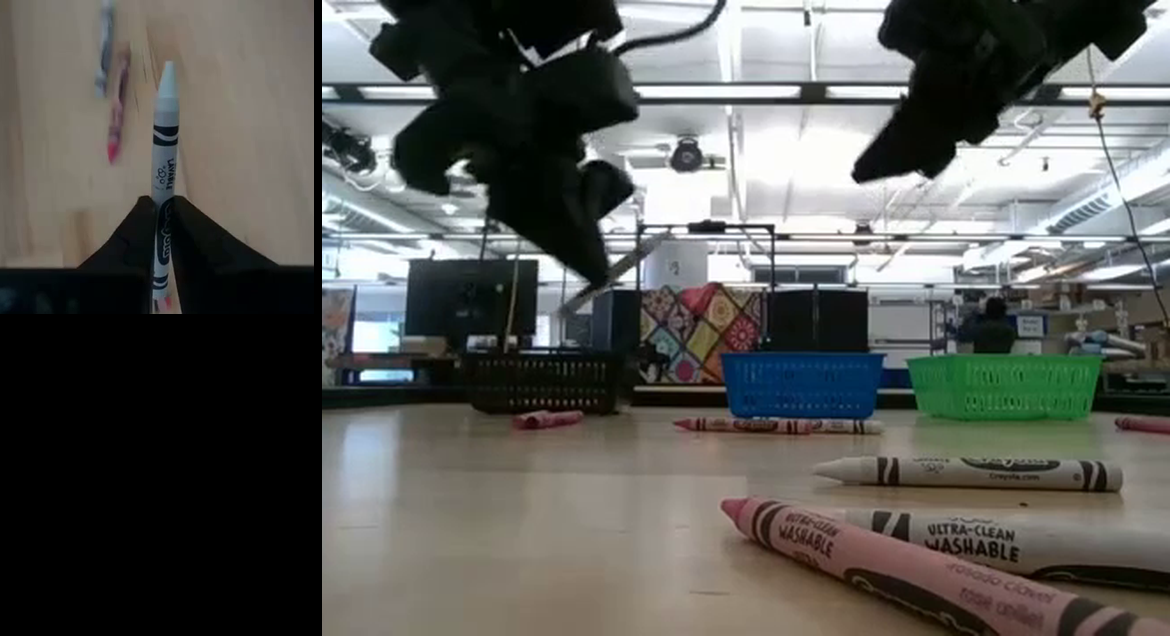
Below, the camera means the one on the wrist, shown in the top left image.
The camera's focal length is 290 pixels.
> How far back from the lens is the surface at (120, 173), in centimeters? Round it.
Depth: 20 centimeters.
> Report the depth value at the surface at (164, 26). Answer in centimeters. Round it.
About 23 centimeters from the camera.
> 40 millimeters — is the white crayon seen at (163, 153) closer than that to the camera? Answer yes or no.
no
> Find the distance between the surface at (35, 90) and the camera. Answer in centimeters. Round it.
22 centimeters from the camera.
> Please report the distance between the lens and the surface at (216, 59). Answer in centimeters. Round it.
It's about 22 centimeters away.
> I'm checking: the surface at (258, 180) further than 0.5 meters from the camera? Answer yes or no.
no
